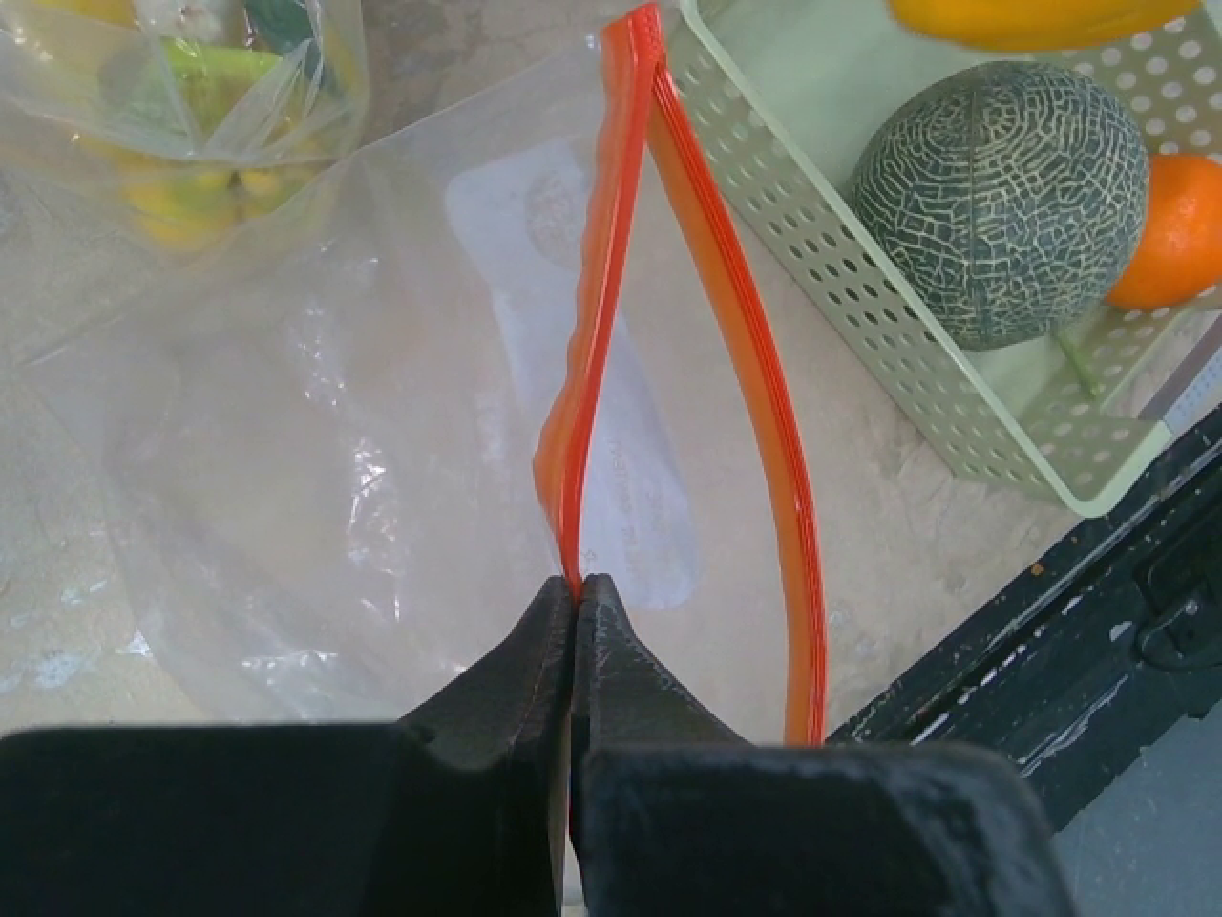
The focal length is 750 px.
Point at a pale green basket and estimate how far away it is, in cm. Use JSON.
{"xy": [787, 81], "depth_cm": 36.8}
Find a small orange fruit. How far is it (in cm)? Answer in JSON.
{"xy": [1177, 258], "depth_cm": 35.8}
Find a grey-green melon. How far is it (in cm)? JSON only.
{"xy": [1003, 186], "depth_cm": 27.4}
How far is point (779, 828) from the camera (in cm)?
3.0
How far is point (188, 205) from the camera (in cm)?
22.9
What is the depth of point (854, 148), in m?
0.38
